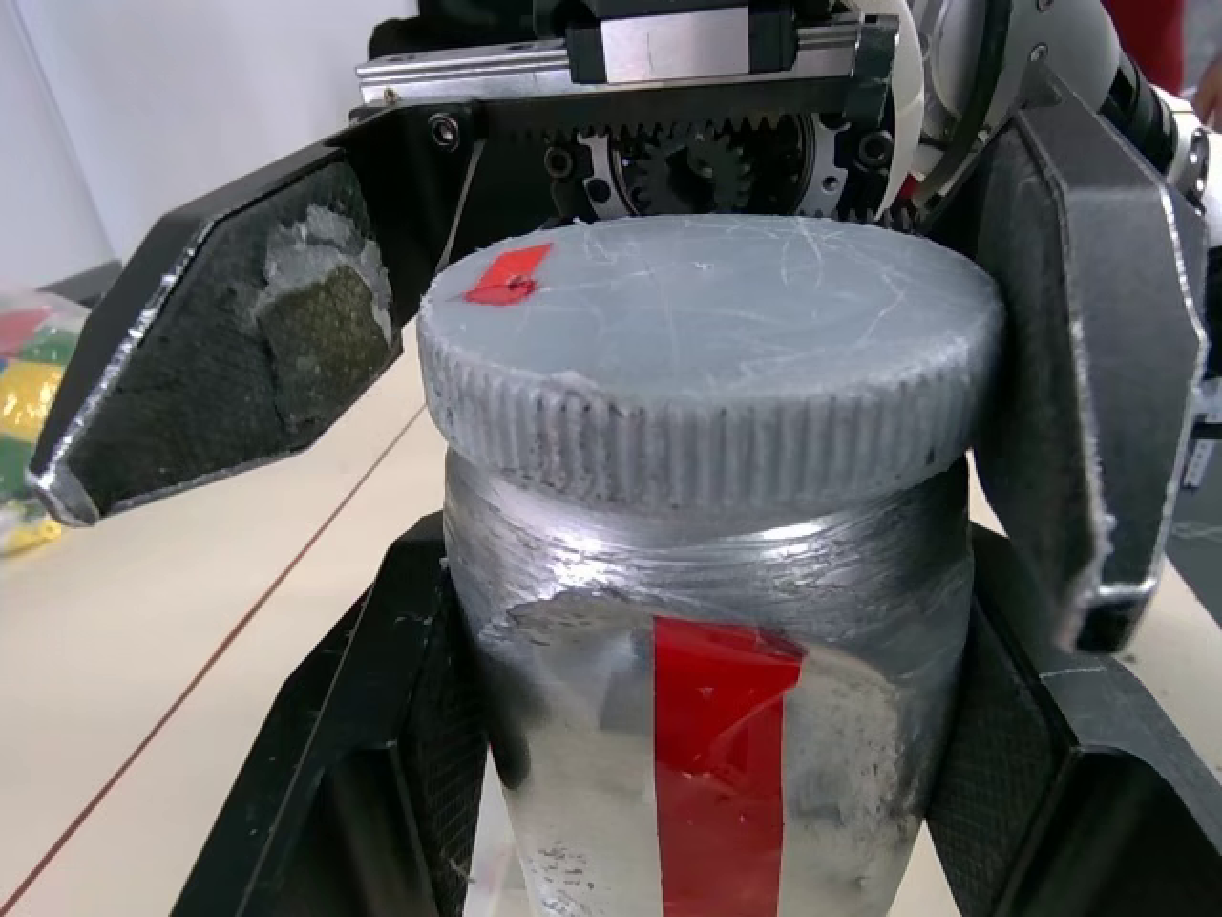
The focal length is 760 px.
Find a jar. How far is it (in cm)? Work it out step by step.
Pixel: (707, 767)
Opposite edges: (449, 566), (970, 566)
Apparent span = 970 − 449 = 521 px
Real span ≈ 4.5 cm
Distance = focal length × real span ÷ apparent span = 760 × 4.5 ÷ 521 = 6.6 cm
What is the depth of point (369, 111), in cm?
9.8
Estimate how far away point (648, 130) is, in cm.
9.9
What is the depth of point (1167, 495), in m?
0.050
